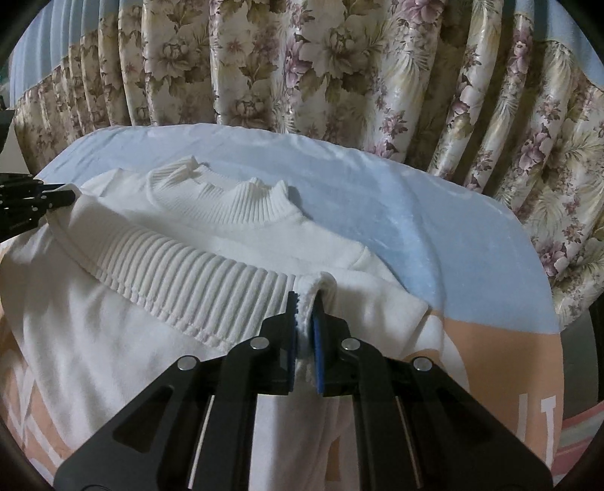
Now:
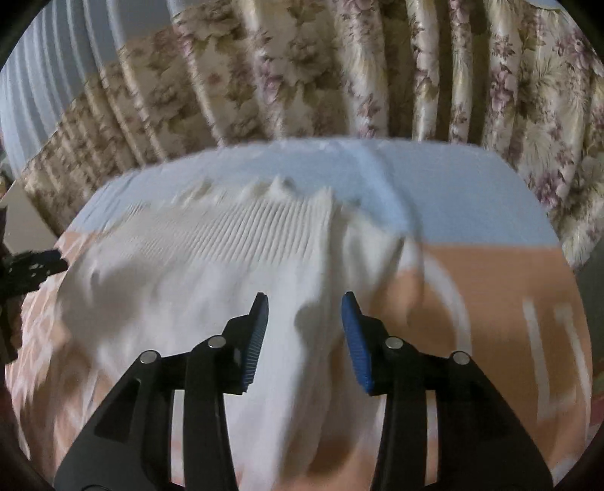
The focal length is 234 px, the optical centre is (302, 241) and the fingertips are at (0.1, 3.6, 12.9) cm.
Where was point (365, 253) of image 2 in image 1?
[388, 322]
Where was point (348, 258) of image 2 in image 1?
[372, 324]
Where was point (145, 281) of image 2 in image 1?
[89, 288]
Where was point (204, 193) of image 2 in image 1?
[188, 176]
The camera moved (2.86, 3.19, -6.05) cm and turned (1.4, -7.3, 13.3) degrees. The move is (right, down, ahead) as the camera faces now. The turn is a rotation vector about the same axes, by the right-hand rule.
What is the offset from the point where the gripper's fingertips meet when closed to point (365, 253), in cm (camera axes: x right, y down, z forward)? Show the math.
Match in image 1: (388, 322)
Lens distortion: small
Without the rotation = (388, 322) rotated by (-1.4, 7.3, -13.3) degrees = (443, 307)
Parallax in x = 443 − 365 = 78 px
Pixels from centre = 443 − 302 = 141 px
Depth = (focal length × move right − pixels from centre × move ahead) / parallax = (234 × 2.86 − 141 × (-6.05)) / 78 = (669.24 − (-853.05)) / 78 = 1522.29 / 78 = 19.5 cm
Right of the camera ≈ 5.4 cm
Down from the camera ≈ 1.0 cm
Offset = (right, down, depth) − fingertips = (5.4, 1.0, 19.5) − (0.1, 3.6, 12.9) = (5.3, -2.6, 6.6) cm
Would the fingertips close on that exact spot? no
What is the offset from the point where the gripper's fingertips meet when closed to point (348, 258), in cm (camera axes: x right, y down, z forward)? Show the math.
Match in image 1: (372, 324)
Lens distortion: small
Without the rotation = (372, 324) rotated by (-1.4, 7.3, -13.3) degrees = (426, 312)
Parallax in x = 426 − 348 = 78 px
Pixels from centre = 426 − 302 = 124 px
Depth = (focal length × move right − pixels from centre × move ahead) / parallax = (234 × 2.86 − 124 × (-6.05)) / 78 = (669.24 − (-750.2)) / 78 = 1419.44 / 78 = 18.2 cm
Right of the camera = (x − centre x) × depth / focal length = (348 − 302) × 18.2 / 234 = 3.6 cm
Down from the camera = (y − centre y) × depth / focal length = (258 − 241) × 18.2 / 234 = 1.3 cm
Offset = (right, down, depth) − fingertips = (3.6, 1.3, 18.2) − (0.1, 3.6, 12.9) = (3.5, -2.3, 5.3) cm
Would the fingertips close on that exact spot? no
